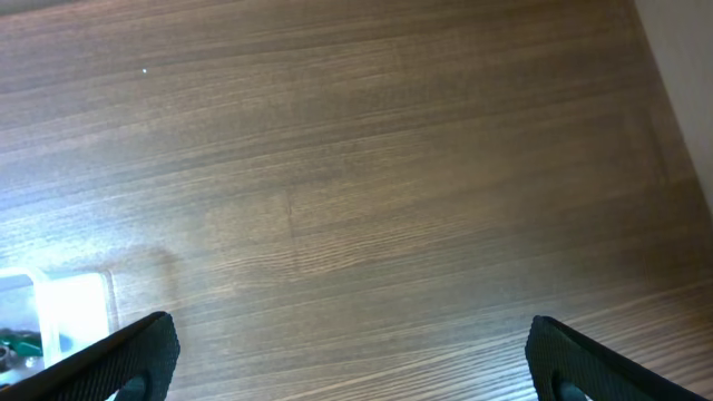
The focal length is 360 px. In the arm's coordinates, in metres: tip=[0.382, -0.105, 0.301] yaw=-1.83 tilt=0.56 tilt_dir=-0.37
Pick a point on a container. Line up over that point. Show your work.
Container: pixel (67, 303)
Going straight down, the gripper lands at: (334, 267)
Gap right in the picture ≈ -0.291 m
Gap up in the picture ≈ -0.043 m
Picture right, in the arm's axes = (cos(yaw), sin(yaw)) = (cos(-1.83), sin(-1.83)) = (-0.256, -0.967)
Picture up, in the arm's axes = (-sin(yaw), cos(yaw)) = (0.967, -0.256)
Move = gap right · picture right + gap up · picture up = -0.291 · (-0.256, -0.967) + (-0.043) · (0.967, -0.256) = (0.033, 0.292) m
New position = tip + move = (0.382, -0.105) + (0.033, 0.292) = (0.415, 0.187) m
Distance to move = √(0.033² + 0.292²) = 0.294 m
Lined up before the move (within 0.02 m)? 0.294 ≥ 0.02, so no
